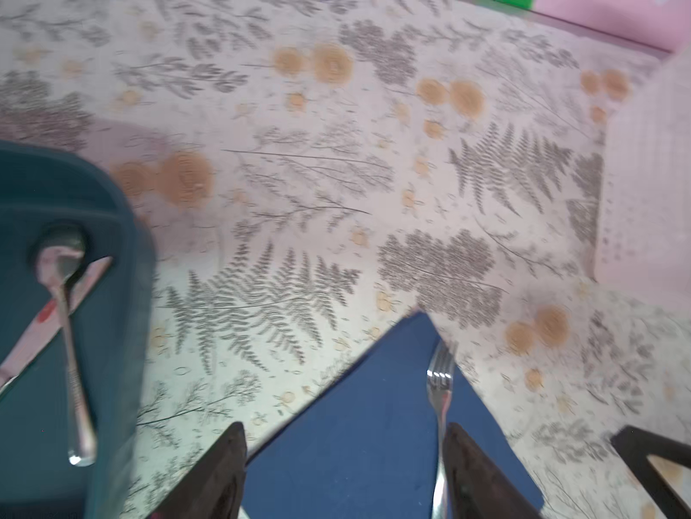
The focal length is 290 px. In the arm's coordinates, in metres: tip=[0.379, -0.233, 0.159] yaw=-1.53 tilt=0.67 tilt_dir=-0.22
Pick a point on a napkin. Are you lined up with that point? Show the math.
Napkin: at (347, 463)
Where the gripper would land if lowered vertically: (307, 371)
Offset right in the picture ≈ 0.033 m
Offset up in the picture ≈ -0.067 m
Picture right, in the arm's axes = (cos(yaw), sin(yaw)) = (cos(-1.53), sin(-1.53)) = (0.041, -0.999)
Picture up, in the arm's axes = (-sin(yaw), cos(yaw)) = (0.999, 0.041)
Move = offset right * picture right + offset up * picture up = 0.033 * (0.041, -0.999) + (-0.067) * (0.999, 0.041) = (-0.066, -0.036) m
New position = tip + move = (0.379, -0.233) + (-0.066, -0.036) = (0.313, -0.269) m
Length of the move = sqrt((-0.066)^2 + (-0.036)^2) = 0.075 m
Lined up (within 0.02 m)? 0.075 >= 0.02, so no
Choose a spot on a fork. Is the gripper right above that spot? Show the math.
Fork: at (440, 372)
Where the gripper would land if lowered vertically: (307, 371)
Offset right in the picture ≈ 0.117 m
Offset up in the picture ≈ -0.004 m
Picture right, in the arm's axes = (cos(yaw), sin(yaw)) = (cos(-1.53), sin(-1.53)) = (0.041, -0.999)
Picture up, in the arm's axes = (-sin(yaw), cos(yaw)) = (0.999, 0.041)
Move = offset right * picture right + offset up * picture up = 0.117 * (0.041, -0.999) + (-0.004) * (0.999, 0.041) = (0.001, -0.117) m
New position = tip + move = (0.379, -0.233) + (0.001, -0.117) = (0.380, -0.350) m
Length of the move = sqrt(0.001^2 + (-0.117)^2) = 0.117 m
Lined up (within 0.02 m)? 0.117 >= 0.02, so no
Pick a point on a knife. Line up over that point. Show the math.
Knife: at (42, 328)
Where the gripper would land if lowered vertically: (307, 371)
Offset right in the picture ≈ -0.188 m
Offset up in the picture ≈ 0.034 m
Picture right, in the arm's axes = (cos(yaw), sin(yaw)) = (cos(-1.53), sin(-1.53)) = (0.041, -0.999)
Picture up, in the arm's axes = (-sin(yaw), cos(yaw)) = (0.999, 0.041)
Move = offset right * picture right + offset up * picture up = -0.188 * (0.041, -0.999) + 0.034 * (0.999, 0.041) = (0.026, 0.189) m
New position = tip + move = (0.379, -0.233) + (0.026, 0.189) = (0.405, -0.044) m
Length of the move = sqrt(0.026^2 + 0.189^2) = 0.191 m
Lined up already (within 0.02 m)? 0.191 >= 0.02, so no
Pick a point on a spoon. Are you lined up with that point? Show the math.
Spoon: at (60, 247)
Where the gripper would land if lowered vertically: (307, 371)
Offset right in the picture ≈ -0.184 m
Offset up in the picture ≈ 0.089 m
Picture right, in the arm's axes = (cos(yaw), sin(yaw)) = (cos(-1.53), sin(-1.53)) = (0.041, -0.999)
Picture up, in the arm's axes = (-sin(yaw), cos(yaw)) = (0.999, 0.041)
Move = offset right * picture right + offset up * picture up = -0.184 * (0.041, -0.999) + 0.089 * (0.999, 0.041) = (0.081, 0.187) m
New position = tip + move = (0.379, -0.233) + (0.081, 0.187) = (0.460, -0.046) m
Length of the move = sqrt(0.081^2 + 0.187^2) = 0.204 m
Lined up (within 0.02 m)? 0.204 >= 0.02, so no
